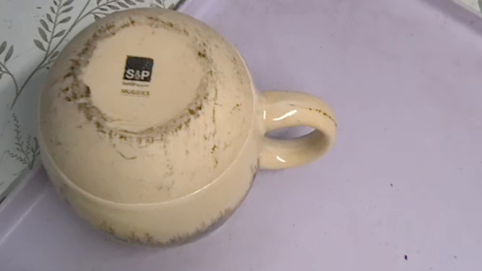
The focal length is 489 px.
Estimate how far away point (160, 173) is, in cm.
18.8
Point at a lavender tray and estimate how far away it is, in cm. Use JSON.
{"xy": [409, 111], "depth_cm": 30.4}
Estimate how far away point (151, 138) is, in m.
0.185
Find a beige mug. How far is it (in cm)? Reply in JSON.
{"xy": [147, 121], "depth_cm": 18.7}
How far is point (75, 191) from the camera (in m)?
0.196
